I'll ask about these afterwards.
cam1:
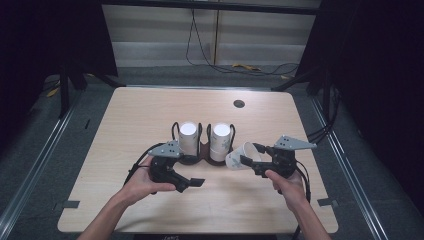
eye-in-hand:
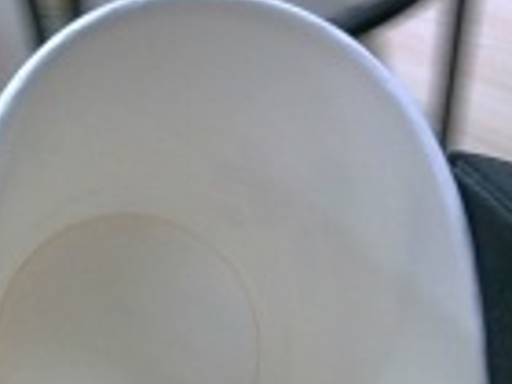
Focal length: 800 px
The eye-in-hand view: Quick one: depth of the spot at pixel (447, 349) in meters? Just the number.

0.093

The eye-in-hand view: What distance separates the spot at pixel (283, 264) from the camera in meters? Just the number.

0.118

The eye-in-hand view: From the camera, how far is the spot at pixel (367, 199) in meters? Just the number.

0.101

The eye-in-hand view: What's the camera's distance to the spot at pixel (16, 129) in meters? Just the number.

0.086

